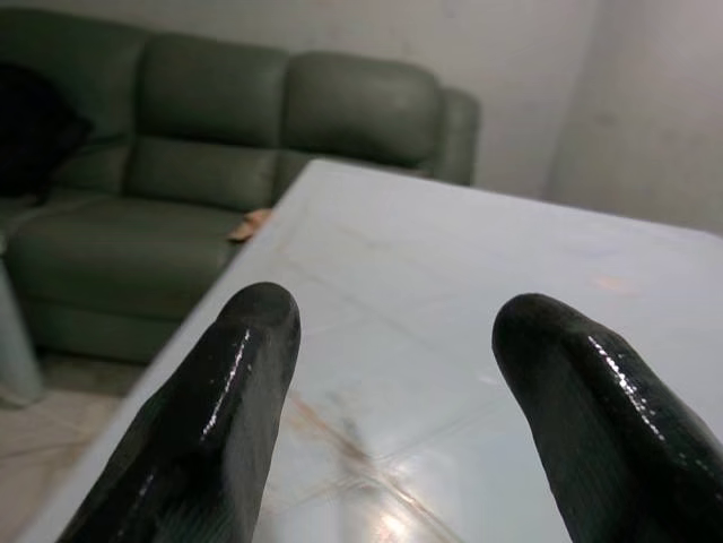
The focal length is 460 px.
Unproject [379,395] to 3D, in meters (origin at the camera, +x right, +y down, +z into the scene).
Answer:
(0.008, 0.074, 0.276)

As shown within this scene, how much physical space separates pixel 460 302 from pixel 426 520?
0.230 meters

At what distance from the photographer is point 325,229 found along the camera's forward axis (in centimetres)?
53.2

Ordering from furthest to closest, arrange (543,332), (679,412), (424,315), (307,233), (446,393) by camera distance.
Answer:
(307,233) > (424,315) > (446,393) > (543,332) > (679,412)

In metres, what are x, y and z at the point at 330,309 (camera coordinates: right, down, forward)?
(-0.027, 0.030, 0.363)

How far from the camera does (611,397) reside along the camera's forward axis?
65mm

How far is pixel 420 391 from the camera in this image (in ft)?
0.938

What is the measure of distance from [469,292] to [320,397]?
0.216 meters

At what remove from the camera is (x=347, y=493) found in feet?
0.691

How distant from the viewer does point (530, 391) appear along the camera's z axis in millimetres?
90

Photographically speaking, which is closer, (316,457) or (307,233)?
(316,457)

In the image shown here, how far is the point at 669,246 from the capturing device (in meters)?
0.819

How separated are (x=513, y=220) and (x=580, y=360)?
2.556 feet

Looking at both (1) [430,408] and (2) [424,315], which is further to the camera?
(2) [424,315]

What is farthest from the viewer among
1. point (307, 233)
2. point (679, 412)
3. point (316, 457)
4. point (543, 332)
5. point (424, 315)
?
point (307, 233)

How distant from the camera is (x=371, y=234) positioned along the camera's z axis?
1.777 feet

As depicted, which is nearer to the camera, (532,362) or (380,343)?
(532,362)

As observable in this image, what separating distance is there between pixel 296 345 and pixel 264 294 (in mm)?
14

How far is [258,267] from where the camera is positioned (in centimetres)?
41.2

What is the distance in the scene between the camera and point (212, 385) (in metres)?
0.064

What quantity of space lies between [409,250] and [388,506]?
1.092ft

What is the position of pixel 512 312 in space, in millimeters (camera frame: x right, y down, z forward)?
(31, 9, 96)

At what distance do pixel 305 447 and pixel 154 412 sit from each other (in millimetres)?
183
